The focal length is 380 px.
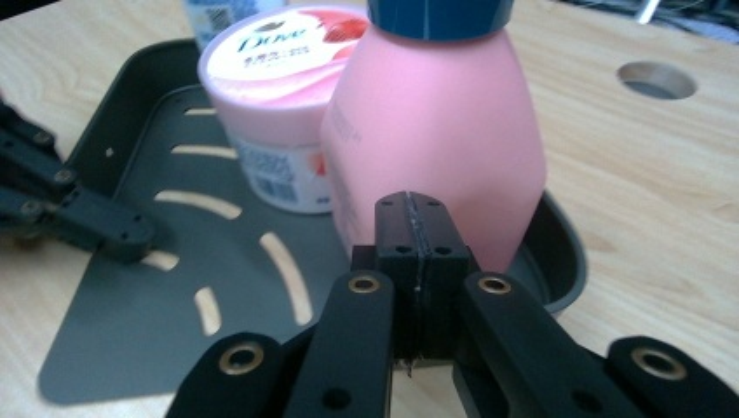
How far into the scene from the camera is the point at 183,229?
0.668ft

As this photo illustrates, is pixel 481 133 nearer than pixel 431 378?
Yes

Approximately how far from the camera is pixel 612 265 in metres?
0.18

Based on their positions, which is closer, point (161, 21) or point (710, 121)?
point (710, 121)

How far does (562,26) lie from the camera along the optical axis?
32.6 cm

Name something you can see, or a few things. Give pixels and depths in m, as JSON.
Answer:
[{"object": "pink bottle", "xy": [436, 131], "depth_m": 0.095}, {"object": "jar", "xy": [274, 112], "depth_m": 0.151}]

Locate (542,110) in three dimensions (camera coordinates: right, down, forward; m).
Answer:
(0.118, -0.066, 0.255)

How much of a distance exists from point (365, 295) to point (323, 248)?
0.12 m

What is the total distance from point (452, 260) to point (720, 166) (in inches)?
9.16

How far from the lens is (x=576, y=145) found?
0.23 metres

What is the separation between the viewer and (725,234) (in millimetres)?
186

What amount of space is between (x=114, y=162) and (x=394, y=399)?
20.3 centimetres

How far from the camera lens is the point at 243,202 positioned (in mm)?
213

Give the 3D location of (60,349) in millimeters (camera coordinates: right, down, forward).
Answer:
(-135, 62, 164)

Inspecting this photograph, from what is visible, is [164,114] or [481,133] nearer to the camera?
[481,133]

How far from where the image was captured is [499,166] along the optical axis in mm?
102

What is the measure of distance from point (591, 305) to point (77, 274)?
0.808 ft

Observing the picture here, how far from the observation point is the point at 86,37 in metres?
0.36
